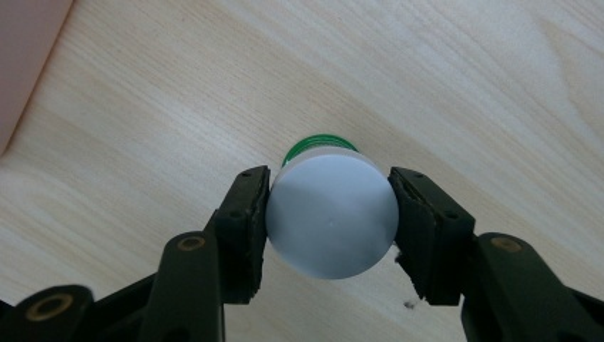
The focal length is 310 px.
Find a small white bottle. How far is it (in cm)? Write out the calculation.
Location: (331, 217)
Edges: (282, 257), (374, 165)
Size in pixels = sqrt((374 - 282)^2 + (257 - 165)^2) = 130 px
Actual size ≈ 3.5 cm
Depth = focal length * actual size / size in pixels = 310 * 3.5 / 130 = 8.3 cm
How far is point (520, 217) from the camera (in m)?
0.147
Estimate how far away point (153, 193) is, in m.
0.149
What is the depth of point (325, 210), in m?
0.081
